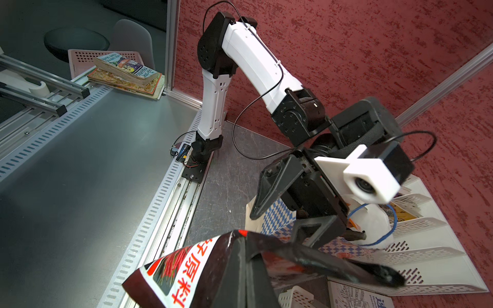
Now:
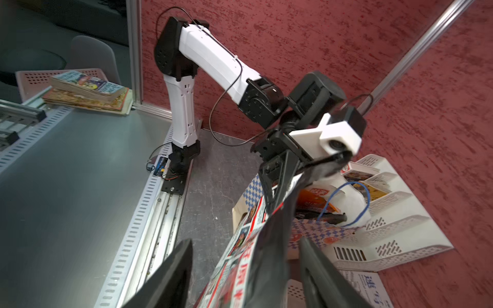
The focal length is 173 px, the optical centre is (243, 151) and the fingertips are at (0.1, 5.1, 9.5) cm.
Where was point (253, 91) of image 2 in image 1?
[291, 103]
